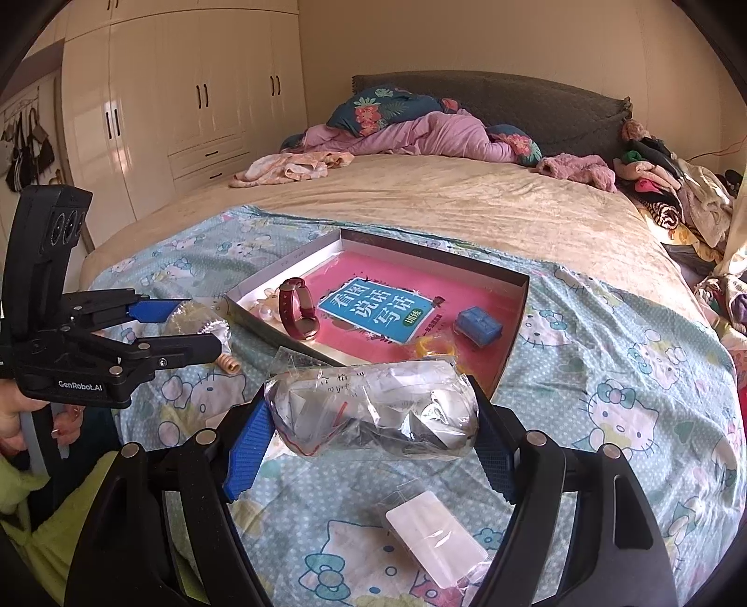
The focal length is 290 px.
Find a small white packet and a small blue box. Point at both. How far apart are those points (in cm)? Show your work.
Small white packet: at (437, 538), depth ~ 13.5 cm
Small blue box: at (478, 326), depth ~ 26.7 cm
Difference across the image ~ 14.2 cm
Depth difference = 26.7 - 13.5 = 13.2 cm
Straight-line distance = sqrt(difference across the image**2 + depth difference**2) = sqrt(14.2**2 + 13.2**2) = 19.4 cm
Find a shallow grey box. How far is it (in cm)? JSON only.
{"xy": [517, 326], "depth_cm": 25.7}
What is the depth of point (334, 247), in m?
0.455
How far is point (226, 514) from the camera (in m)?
0.045
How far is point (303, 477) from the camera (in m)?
0.188
